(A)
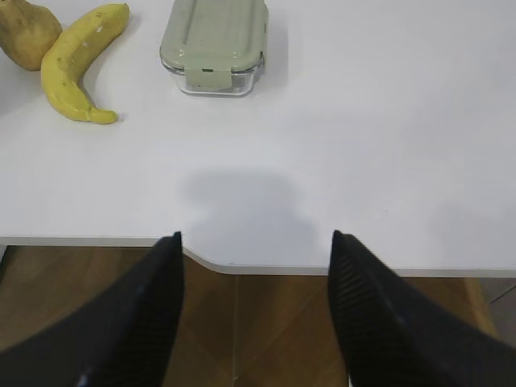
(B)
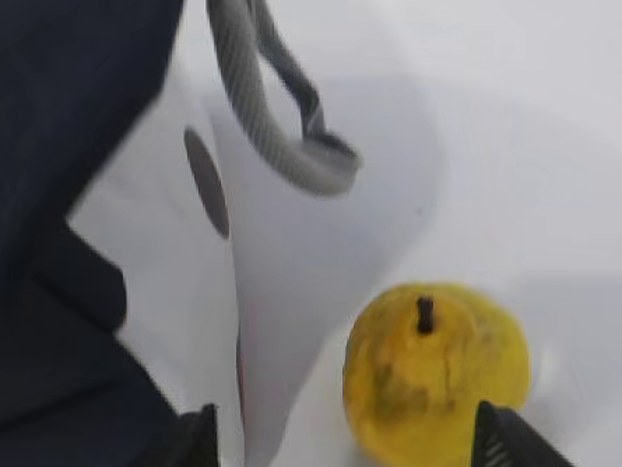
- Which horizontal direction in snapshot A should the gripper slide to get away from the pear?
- Right.
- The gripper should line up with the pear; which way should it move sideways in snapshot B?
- Right.
